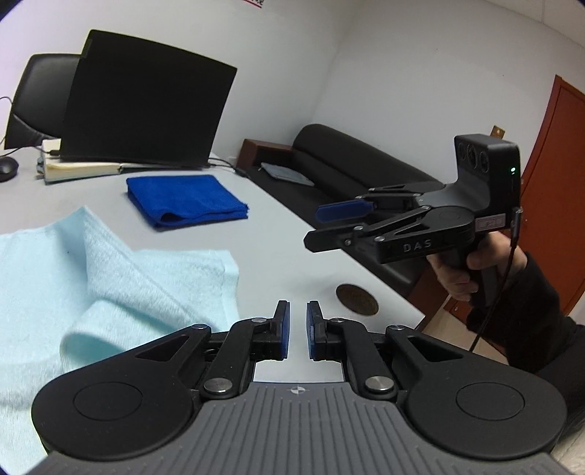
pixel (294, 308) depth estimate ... 27.8 cm.
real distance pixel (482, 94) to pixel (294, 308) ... 220.9 cm.
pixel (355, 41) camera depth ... 210.5 cm.
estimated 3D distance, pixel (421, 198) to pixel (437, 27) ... 247.9 cm.
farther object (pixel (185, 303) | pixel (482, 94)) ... Pixel (482, 94).
